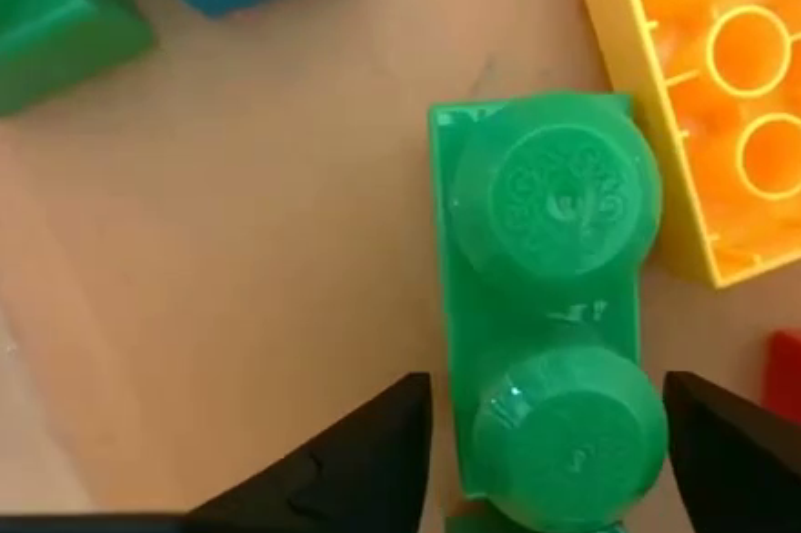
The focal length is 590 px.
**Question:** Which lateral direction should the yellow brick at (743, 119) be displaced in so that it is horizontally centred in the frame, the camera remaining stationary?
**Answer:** left

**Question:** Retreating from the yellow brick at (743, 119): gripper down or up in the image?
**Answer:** down

